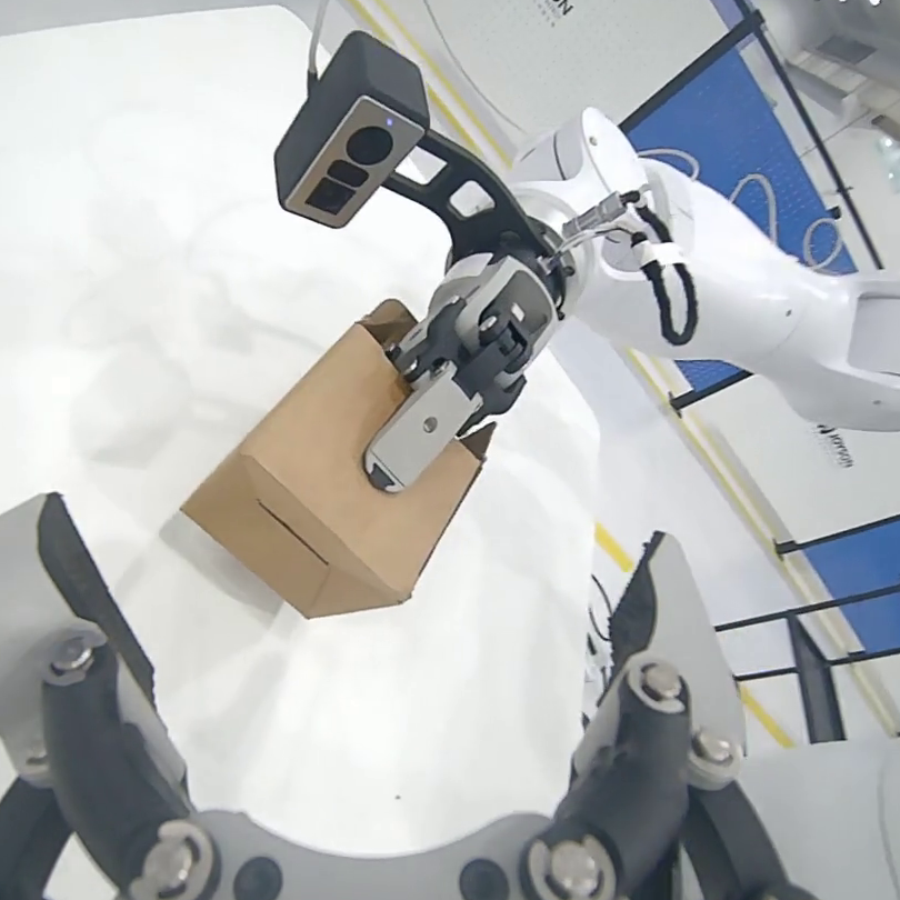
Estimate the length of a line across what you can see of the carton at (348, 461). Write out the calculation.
Real size ~ 8.1 cm
Endpoints: (283, 399), (436, 546)
Size in pixels = sqrt((436 - 283)**2 + (546 - 399)**2) = 212 px
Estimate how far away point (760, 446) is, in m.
3.097
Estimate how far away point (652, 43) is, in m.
2.118
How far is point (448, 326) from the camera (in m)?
0.204
